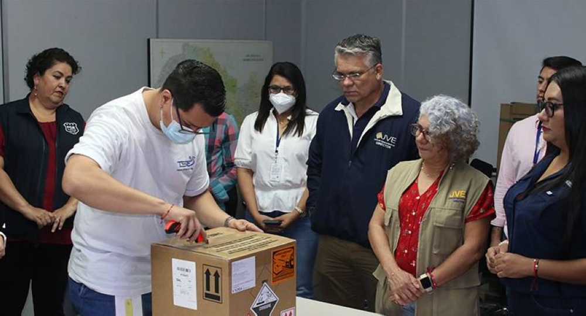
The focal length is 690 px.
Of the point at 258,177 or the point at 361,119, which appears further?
the point at 258,177

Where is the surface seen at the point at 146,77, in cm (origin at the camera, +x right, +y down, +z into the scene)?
(-99, -54, 466)

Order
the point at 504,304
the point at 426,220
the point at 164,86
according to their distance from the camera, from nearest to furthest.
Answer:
1. the point at 164,86
2. the point at 426,220
3. the point at 504,304

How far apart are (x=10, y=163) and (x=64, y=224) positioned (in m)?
0.40

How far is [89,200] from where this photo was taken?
6.18 ft

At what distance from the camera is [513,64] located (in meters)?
4.86

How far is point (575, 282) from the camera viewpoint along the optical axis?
7.54 feet

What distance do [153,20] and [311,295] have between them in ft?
7.10

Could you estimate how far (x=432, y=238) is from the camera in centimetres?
266

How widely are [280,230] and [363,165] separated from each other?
0.82m

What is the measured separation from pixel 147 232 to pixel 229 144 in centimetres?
212

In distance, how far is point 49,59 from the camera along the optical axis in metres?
3.56

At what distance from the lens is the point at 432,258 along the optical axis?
105 inches

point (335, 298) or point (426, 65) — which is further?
point (426, 65)

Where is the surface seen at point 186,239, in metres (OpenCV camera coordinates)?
(-0.30, 0.23, 1.98)

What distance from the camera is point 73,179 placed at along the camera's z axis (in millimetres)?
1871

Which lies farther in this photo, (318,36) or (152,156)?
(318,36)

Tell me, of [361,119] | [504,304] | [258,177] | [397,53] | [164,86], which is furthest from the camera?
[397,53]

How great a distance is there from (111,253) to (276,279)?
20.3 inches

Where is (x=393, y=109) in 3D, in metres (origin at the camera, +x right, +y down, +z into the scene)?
(0.45, -0.22, 3.12)

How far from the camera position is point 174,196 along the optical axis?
2.24 m

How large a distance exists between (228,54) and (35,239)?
225 cm

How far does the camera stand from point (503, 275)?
2.43 m
